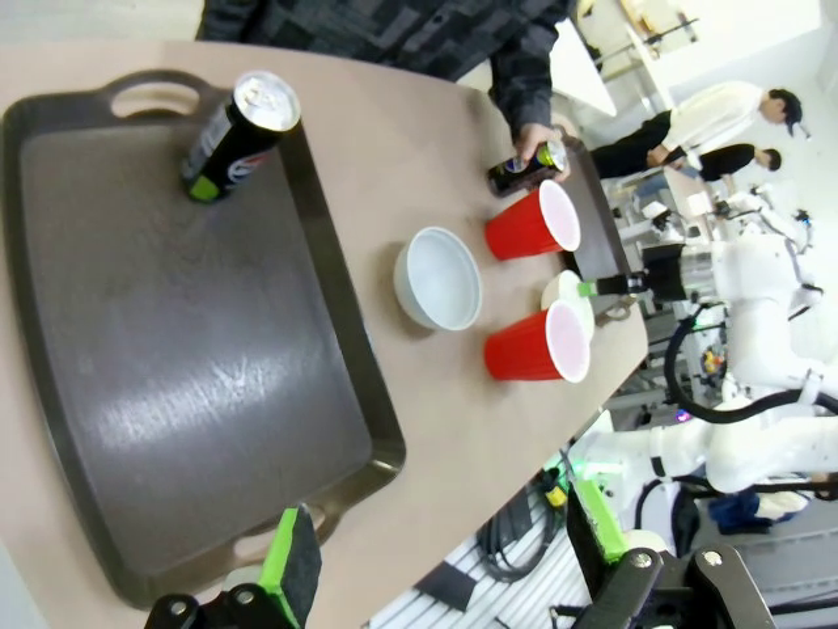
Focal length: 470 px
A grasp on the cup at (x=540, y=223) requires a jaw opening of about 3.1in.
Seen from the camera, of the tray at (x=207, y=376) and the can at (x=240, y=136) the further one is the tray.
